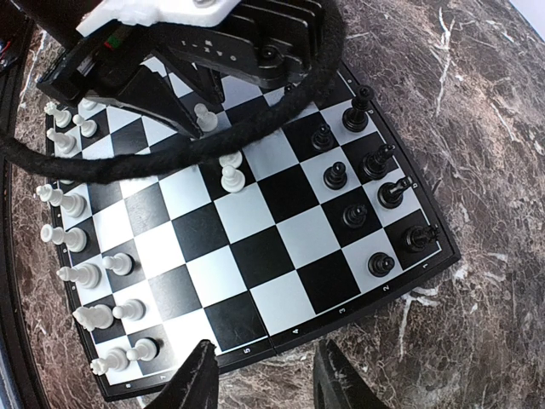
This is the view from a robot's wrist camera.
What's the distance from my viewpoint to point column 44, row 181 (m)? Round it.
About 0.24 m from the camera.

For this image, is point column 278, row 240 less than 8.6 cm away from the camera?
no

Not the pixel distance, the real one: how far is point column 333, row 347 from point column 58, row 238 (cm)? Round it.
I'd say 19 cm.

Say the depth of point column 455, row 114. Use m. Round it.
It's 0.21 m away.

